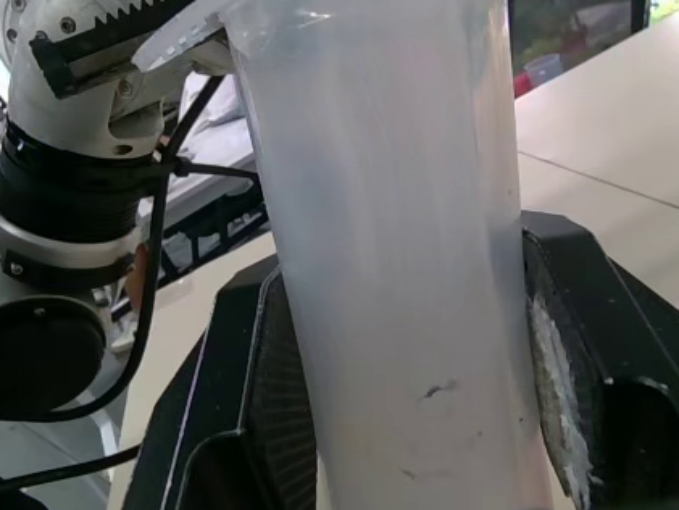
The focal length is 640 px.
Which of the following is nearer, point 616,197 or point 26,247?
point 26,247

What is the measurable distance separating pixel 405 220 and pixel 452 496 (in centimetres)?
3.8

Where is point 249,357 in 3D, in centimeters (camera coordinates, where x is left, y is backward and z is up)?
(1.0, -7.0, -1.1)

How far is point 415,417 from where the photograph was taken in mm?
79

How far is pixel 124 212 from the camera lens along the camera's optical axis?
26.6 cm

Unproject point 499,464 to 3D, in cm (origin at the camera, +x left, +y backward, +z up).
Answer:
(-2.1, -8.4, -2.7)

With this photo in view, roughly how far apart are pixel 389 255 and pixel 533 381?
2.7cm

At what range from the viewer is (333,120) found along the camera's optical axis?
72 millimetres

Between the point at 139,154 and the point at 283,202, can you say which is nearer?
the point at 283,202

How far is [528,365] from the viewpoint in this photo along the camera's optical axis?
8.2 centimetres

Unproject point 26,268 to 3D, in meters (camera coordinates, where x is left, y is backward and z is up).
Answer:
(0.127, -0.260, -0.005)

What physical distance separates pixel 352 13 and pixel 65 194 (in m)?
0.204

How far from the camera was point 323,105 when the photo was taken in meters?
0.072

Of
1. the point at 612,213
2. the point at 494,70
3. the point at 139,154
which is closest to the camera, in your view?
the point at 494,70

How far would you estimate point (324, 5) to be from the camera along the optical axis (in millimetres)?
69

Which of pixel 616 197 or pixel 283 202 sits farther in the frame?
pixel 616 197

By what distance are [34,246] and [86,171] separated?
4.1 cm

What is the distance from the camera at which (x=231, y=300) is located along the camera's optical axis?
0.080 m

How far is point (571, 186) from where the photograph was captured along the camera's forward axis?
1.556 feet

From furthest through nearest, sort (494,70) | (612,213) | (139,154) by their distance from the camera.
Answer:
1. (612,213)
2. (139,154)
3. (494,70)

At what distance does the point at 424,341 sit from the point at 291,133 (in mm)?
29

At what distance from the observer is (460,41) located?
7.0cm
